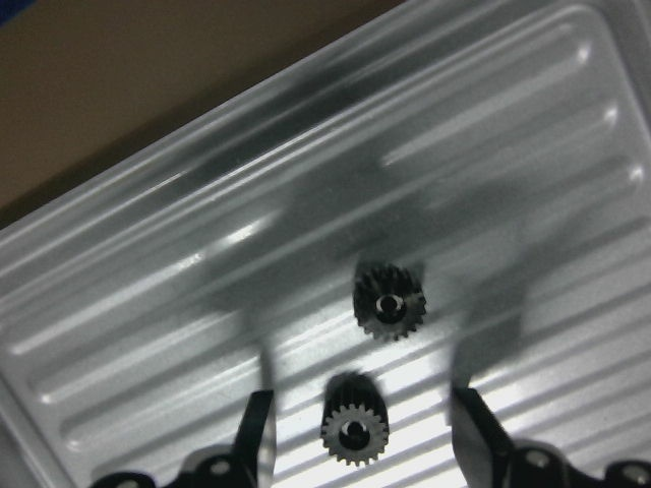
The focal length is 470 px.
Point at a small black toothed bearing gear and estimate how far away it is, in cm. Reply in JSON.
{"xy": [388, 297], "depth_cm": 13.9}
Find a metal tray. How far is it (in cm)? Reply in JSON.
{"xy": [462, 142], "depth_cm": 13.9}
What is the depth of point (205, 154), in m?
0.14
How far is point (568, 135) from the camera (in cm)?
13.7
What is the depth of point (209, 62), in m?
0.14
